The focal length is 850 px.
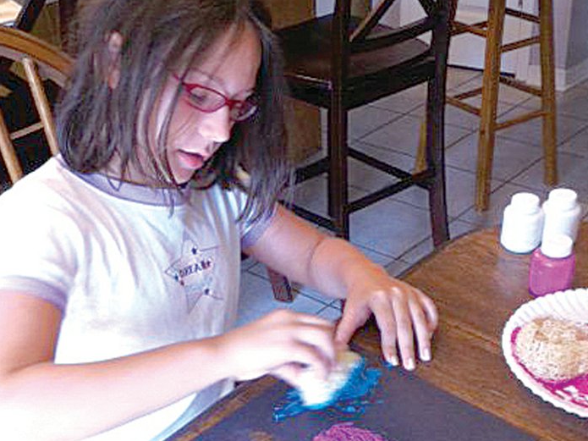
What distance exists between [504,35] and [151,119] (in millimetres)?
3100

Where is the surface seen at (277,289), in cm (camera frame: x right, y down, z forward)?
(-4, 18, 221)

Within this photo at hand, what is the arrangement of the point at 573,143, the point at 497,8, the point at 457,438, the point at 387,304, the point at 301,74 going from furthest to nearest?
the point at 573,143 → the point at 497,8 → the point at 301,74 → the point at 387,304 → the point at 457,438

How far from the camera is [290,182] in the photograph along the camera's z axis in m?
1.20

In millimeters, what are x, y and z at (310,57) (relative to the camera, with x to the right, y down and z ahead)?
(40, -405, 2118)

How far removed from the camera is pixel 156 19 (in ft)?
2.86

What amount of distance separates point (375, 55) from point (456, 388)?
1379 mm

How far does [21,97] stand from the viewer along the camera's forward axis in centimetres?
173

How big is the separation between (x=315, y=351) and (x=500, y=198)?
204cm

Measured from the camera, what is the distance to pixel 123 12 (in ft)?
2.92

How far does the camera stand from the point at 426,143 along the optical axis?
225cm

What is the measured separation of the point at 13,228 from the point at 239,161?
0.33 m

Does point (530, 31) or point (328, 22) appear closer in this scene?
point (328, 22)

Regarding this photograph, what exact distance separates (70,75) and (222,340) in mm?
398

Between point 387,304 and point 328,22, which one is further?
point 328,22

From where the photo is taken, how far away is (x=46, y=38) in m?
2.12

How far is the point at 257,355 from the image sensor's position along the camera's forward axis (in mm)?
771

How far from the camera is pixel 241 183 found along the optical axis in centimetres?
111

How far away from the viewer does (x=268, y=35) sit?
965mm

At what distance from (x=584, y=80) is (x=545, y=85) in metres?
1.08

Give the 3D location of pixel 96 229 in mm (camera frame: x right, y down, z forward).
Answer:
(-216, 10, 935)

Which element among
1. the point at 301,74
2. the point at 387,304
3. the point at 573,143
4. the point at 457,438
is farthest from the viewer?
the point at 573,143

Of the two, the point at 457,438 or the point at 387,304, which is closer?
the point at 457,438
